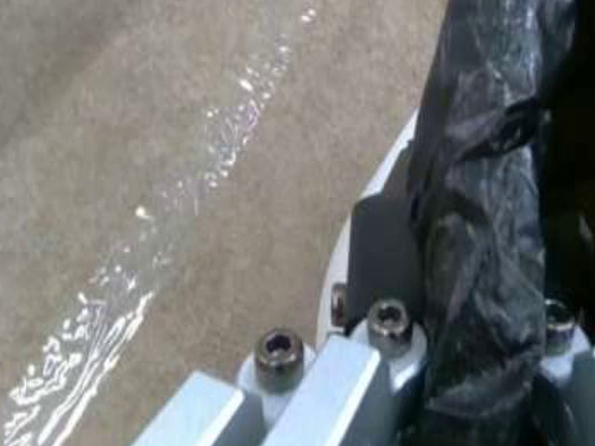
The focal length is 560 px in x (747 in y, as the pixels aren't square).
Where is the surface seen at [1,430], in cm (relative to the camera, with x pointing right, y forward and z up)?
(-19.8, 41.5, -10.5)

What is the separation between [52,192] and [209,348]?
0.533ft

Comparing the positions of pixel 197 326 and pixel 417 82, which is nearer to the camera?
pixel 197 326

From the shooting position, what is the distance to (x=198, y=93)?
52.5cm

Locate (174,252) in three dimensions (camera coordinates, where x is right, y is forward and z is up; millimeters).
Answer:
(-97, 470, -17)

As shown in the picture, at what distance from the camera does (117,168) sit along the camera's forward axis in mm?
492

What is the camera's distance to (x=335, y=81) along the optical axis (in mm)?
544

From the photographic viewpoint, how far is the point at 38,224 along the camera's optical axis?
1.539 ft

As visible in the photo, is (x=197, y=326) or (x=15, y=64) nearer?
(x=197, y=326)

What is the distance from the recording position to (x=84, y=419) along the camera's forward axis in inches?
16.56

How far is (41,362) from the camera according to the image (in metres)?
0.433

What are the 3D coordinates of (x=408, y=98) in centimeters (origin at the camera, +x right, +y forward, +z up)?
(11.2, 54.4, 9.4)

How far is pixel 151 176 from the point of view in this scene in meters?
0.492

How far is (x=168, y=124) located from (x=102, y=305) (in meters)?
0.133

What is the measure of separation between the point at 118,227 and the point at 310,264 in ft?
0.511

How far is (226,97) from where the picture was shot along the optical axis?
20.72 inches

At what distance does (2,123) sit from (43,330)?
147 mm

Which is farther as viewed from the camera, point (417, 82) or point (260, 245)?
point (417, 82)

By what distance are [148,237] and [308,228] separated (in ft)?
0.425

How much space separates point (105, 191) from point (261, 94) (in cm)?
15.0

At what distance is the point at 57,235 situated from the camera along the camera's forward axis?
1.533 ft
